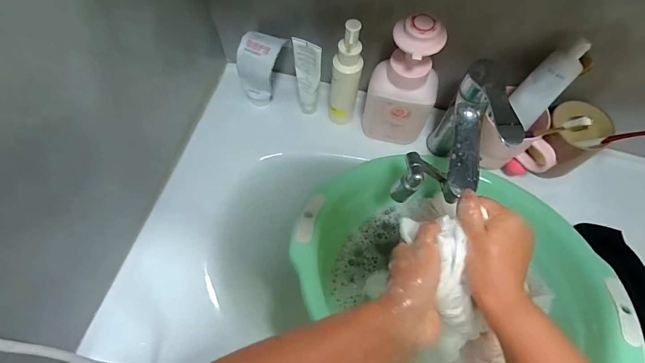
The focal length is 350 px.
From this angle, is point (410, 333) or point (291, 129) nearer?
point (410, 333)

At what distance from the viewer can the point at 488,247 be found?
11.86 inches

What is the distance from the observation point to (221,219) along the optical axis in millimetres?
547

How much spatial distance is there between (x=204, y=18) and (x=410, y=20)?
31.6 centimetres

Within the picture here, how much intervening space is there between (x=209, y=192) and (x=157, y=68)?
0.191m

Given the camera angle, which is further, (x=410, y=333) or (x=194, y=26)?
(x=194, y=26)

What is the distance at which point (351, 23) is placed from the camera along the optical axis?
425 mm

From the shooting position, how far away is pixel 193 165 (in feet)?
1.767

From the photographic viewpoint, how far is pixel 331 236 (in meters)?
0.499

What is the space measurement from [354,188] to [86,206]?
13.53 inches

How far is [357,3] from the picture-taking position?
503 mm

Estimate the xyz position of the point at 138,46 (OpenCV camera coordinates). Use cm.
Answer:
(-21.8, -15.9, 41.5)

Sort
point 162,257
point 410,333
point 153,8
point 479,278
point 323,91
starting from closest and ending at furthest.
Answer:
point 410,333 → point 479,278 → point 153,8 → point 162,257 → point 323,91

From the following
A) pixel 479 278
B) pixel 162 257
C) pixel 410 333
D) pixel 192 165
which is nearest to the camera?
pixel 410 333

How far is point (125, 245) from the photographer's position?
0.475 metres

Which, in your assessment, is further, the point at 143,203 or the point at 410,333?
the point at 143,203

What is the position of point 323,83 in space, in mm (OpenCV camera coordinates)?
(2, -165, 590)

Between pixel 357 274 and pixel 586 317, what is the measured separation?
0.277 meters

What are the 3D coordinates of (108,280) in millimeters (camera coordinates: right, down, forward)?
(-279, 129, 457)

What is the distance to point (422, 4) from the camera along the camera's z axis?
0.555 m

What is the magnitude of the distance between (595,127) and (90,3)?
0.631 m

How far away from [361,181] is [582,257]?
299 millimetres

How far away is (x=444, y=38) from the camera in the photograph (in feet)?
1.310
